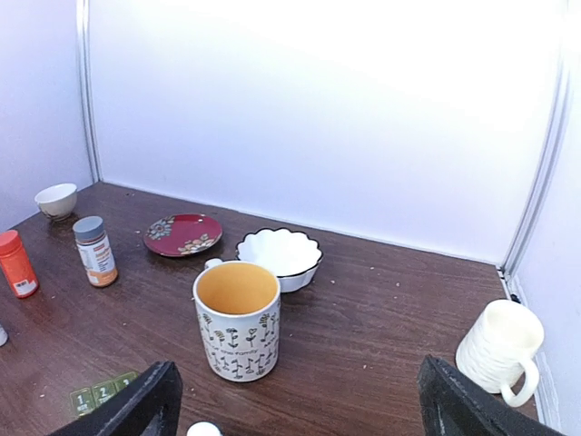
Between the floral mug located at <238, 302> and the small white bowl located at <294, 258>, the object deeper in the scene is the small white bowl.
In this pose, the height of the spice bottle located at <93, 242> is 4.3 inches.
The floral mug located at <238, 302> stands 4.7 inches high.
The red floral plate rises 0.7 inches from the work surface.
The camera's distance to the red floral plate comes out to 22.8 inches.
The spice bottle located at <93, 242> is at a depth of 15.6 inches.
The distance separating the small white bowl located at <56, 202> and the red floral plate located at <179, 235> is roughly 13.0 inches.
